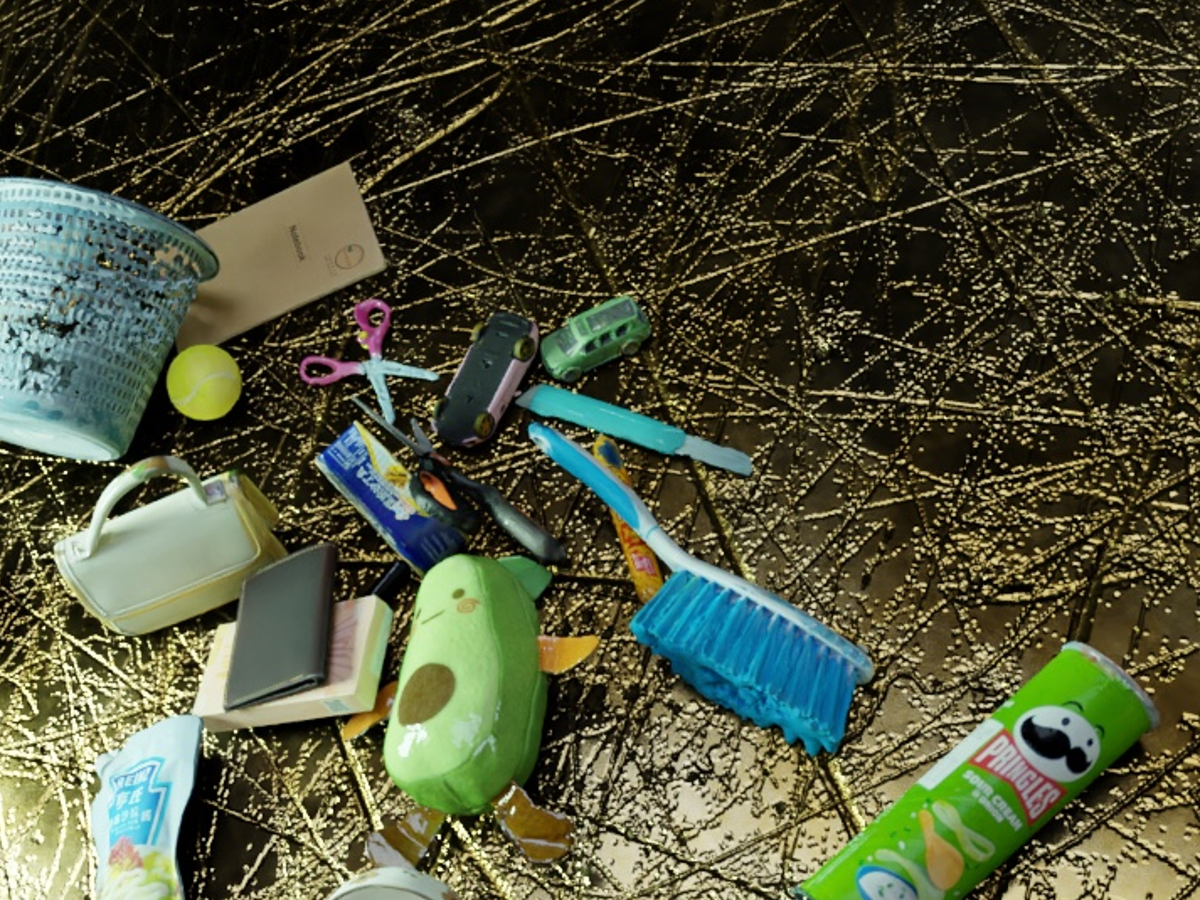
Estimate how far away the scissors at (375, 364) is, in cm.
132.9
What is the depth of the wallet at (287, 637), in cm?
116.0
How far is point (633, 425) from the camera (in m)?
1.198
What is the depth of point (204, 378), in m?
1.312
